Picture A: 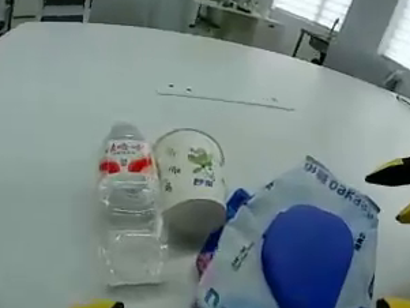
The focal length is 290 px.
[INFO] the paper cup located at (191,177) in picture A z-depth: 23.1 cm
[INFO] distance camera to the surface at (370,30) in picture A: 253.6 cm
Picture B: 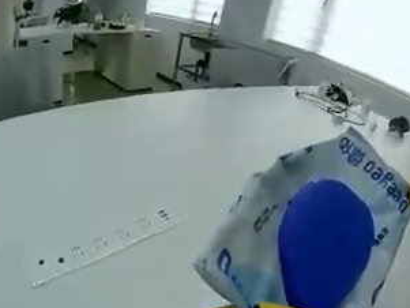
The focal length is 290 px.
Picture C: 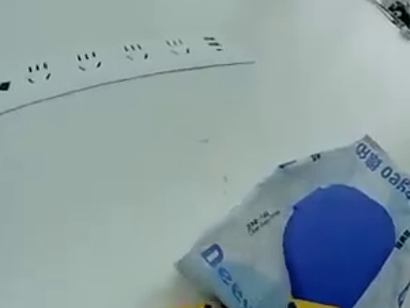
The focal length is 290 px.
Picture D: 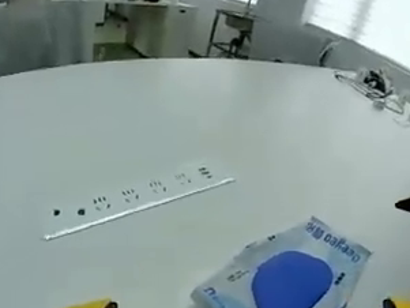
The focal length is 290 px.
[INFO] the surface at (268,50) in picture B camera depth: 269.7 cm
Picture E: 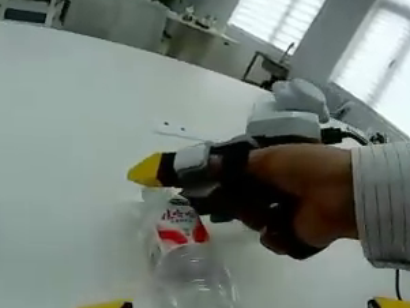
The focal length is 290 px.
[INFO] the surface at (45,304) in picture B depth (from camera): 29.9 cm
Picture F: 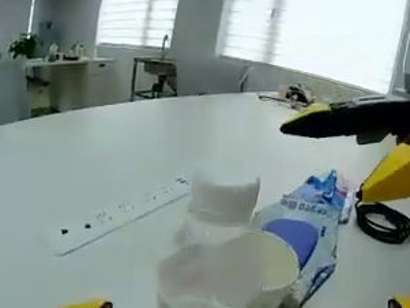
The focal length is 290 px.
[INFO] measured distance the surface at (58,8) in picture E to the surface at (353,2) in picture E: 299.4 cm
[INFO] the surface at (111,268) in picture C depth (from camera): 13.2 cm
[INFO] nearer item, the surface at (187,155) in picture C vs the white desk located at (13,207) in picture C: The white desk located at (13,207) in picture C
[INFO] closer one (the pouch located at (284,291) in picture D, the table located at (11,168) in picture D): The pouch
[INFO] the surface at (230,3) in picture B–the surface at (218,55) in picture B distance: 184.0 cm
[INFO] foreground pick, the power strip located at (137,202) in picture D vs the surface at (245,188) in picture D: The power strip located at (137,202) in picture D
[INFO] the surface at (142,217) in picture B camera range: 48.2 cm
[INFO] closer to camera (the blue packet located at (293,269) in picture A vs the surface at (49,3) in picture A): The blue packet located at (293,269) in picture A
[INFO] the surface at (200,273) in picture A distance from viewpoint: 21.5 cm
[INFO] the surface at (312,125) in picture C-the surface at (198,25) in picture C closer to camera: The surface at (312,125) in picture C
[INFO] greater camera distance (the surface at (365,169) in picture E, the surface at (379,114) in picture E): The surface at (379,114) in picture E
